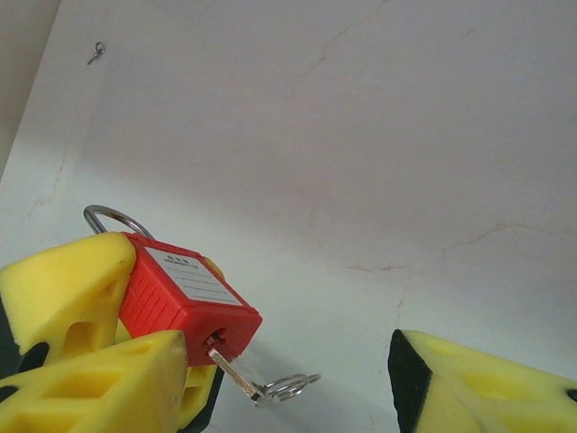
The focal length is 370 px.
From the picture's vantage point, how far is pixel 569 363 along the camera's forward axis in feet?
0.51

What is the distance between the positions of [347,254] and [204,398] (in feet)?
0.37

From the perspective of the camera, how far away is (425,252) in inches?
7.75

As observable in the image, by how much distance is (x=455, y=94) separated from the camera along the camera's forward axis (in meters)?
0.20

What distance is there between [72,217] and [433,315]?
1.338 feet

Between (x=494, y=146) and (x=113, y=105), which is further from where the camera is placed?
(x=113, y=105)

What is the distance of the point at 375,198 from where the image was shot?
21.8 cm

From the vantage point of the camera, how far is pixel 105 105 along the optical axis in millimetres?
432

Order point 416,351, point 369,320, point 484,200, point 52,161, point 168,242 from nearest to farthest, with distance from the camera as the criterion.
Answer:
point 416,351, point 484,200, point 369,320, point 168,242, point 52,161

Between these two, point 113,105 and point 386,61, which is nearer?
point 386,61

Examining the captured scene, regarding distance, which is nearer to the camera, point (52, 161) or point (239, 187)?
point (239, 187)

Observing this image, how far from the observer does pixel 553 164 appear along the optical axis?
0.565 ft

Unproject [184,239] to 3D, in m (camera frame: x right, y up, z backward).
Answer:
(-0.087, -0.020, -0.307)

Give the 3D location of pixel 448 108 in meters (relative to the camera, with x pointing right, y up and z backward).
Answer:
(0.089, 0.060, -0.205)

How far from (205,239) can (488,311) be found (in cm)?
20.2

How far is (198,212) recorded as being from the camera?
303 millimetres

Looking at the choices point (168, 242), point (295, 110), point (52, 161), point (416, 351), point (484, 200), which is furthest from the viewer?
point (52, 161)

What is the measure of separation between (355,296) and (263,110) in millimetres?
158

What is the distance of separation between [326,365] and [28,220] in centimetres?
48.0

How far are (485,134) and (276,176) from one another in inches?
5.28

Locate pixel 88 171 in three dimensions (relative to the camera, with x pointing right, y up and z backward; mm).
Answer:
(-234, 53, -424)

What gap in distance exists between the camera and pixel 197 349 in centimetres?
11.1

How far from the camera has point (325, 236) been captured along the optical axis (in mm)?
233
